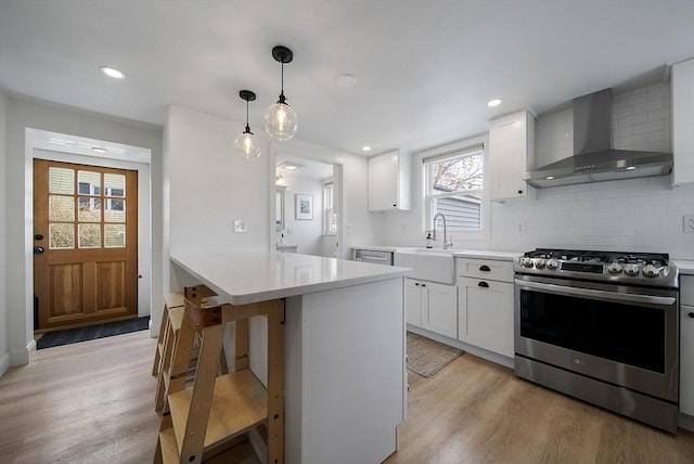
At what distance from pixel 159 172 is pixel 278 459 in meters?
3.06

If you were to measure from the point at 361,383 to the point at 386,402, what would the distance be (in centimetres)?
25

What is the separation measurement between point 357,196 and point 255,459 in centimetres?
317

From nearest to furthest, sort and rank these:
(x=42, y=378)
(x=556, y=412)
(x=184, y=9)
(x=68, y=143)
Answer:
(x=184, y=9) < (x=556, y=412) < (x=42, y=378) < (x=68, y=143)

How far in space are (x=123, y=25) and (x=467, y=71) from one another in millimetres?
2134

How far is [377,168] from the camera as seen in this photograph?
158 inches

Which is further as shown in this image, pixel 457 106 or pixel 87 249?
pixel 87 249

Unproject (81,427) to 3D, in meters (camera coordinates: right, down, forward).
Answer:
(-1.58, 1.16, 1.64)

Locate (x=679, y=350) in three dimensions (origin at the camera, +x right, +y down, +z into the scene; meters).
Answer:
(1.94, 0.69, 1.60)

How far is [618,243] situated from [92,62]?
163 inches

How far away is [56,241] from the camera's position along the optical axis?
3205mm

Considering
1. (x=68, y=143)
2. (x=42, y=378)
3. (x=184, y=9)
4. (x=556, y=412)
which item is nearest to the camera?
(x=184, y=9)

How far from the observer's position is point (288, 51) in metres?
1.70

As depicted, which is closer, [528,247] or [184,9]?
[184,9]

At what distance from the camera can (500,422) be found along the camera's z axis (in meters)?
1.69

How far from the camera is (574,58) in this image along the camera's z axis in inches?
70.6

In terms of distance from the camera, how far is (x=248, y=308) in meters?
1.04

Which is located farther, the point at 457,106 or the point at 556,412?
the point at 457,106

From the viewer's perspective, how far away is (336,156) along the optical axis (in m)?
3.75

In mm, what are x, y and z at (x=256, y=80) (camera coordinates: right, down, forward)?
(-677, -1130, 2057)

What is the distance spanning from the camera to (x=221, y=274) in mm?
1275

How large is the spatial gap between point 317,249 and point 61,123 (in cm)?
412

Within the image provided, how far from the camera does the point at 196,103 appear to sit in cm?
245
